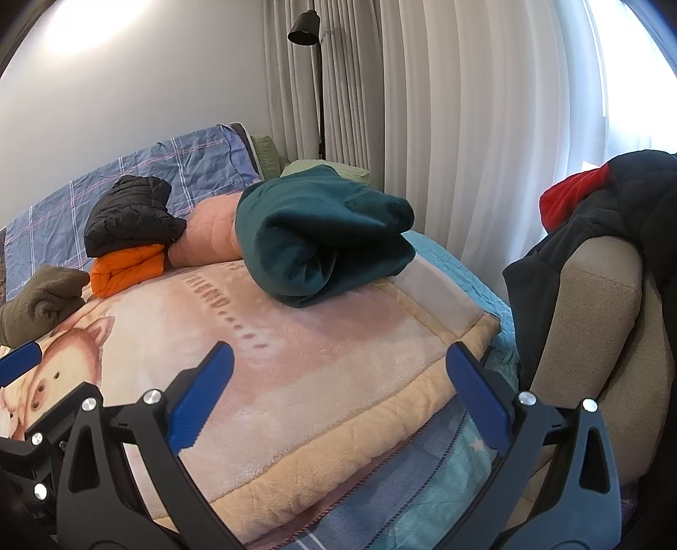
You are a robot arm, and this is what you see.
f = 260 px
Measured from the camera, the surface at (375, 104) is 33.8 in away.
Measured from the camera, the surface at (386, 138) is 34.2 in away.
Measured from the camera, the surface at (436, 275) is 15.5 in away.
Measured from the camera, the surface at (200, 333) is 11.8 in away.
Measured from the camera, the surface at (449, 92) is 21.8 in away.
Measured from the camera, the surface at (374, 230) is 11.4 in away.
